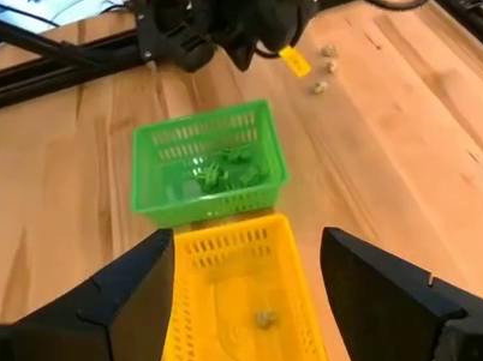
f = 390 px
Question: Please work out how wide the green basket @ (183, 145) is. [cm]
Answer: 15.2 cm

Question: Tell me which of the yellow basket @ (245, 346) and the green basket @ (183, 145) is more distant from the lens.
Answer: the green basket

